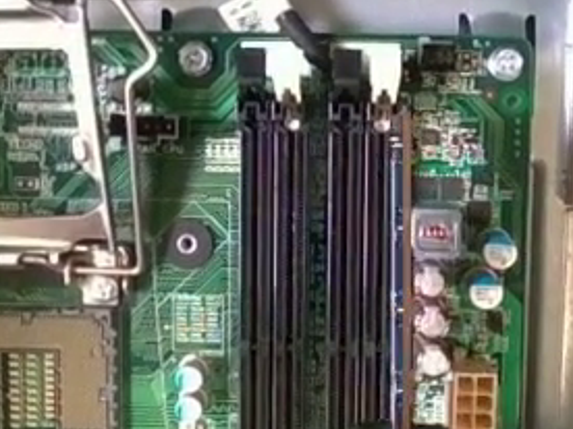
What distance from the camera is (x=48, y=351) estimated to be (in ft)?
0.657

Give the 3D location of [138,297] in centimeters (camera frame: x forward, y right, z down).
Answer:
(19.9, -3.5, 2.0)

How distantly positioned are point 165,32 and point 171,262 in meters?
0.054

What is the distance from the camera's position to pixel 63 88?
19.4cm

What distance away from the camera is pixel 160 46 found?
19.2cm

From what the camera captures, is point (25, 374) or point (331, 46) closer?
point (331, 46)

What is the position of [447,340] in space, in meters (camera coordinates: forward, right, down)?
(0.188, 0.037, 0.029)

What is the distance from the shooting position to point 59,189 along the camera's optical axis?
19.7 centimetres

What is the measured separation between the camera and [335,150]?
0.186m

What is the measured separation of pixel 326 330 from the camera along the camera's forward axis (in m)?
0.191

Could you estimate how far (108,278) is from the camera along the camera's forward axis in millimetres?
196

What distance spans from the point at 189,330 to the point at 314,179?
0.047 metres

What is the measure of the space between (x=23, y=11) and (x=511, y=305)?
0.412 ft

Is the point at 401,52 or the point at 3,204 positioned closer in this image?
the point at 401,52

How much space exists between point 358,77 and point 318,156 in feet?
0.077

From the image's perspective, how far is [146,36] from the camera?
16.8cm

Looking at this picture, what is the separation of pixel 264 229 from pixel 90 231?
0.131 ft

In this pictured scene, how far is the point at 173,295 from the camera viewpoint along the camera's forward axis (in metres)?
0.198

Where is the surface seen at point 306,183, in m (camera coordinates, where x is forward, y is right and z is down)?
(0.188, 0.005, -0.007)

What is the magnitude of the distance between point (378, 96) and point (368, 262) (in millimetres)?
38

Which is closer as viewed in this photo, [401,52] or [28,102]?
[401,52]
